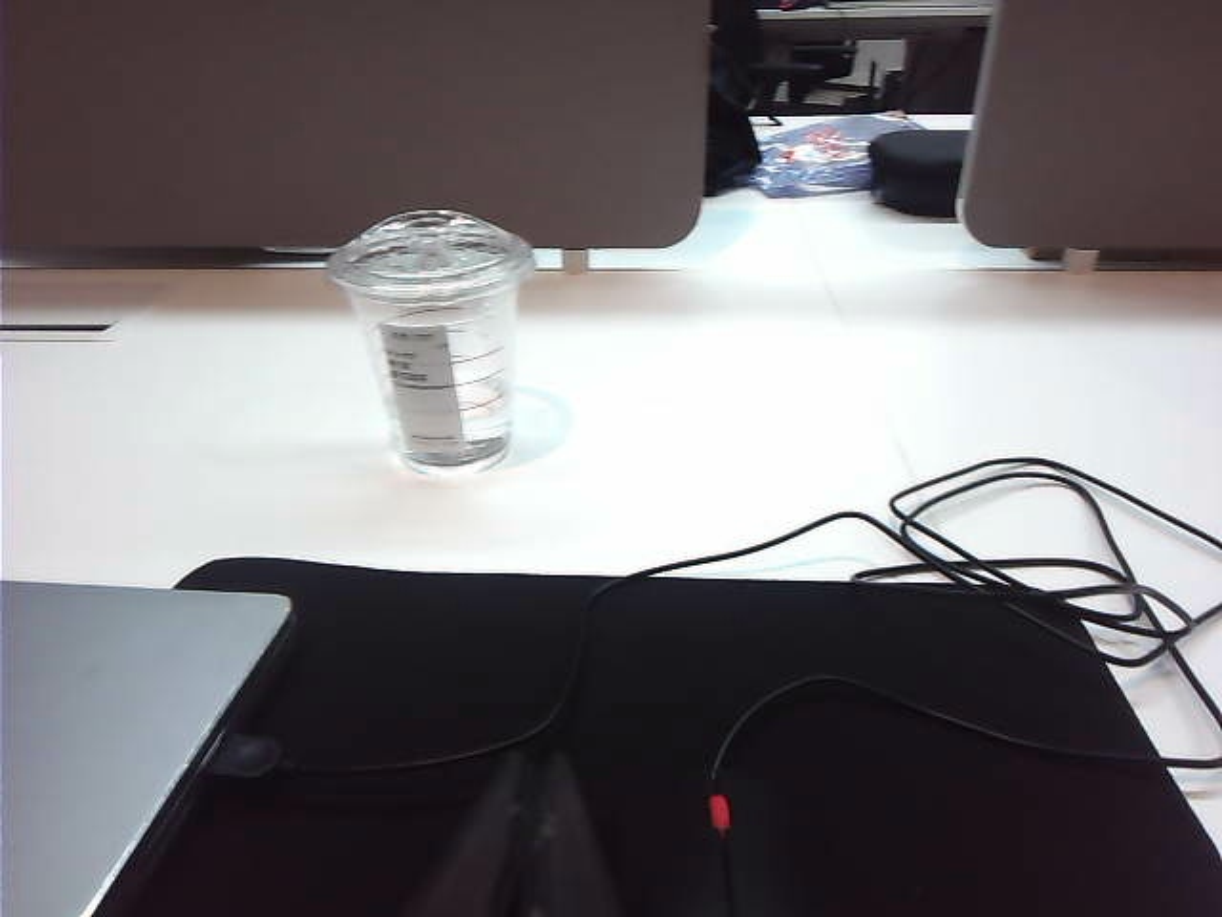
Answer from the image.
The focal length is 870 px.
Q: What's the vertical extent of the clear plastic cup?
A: Its top is 0.113 m up.
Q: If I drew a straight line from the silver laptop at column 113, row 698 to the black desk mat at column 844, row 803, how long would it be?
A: It's about 0.231 m.
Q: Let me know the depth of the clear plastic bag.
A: Around 0.980 m.
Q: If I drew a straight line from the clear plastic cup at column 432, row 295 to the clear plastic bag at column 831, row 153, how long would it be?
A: Close to 0.731 m.
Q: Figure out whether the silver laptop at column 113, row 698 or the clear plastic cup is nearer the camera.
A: The silver laptop is closer to the camera.
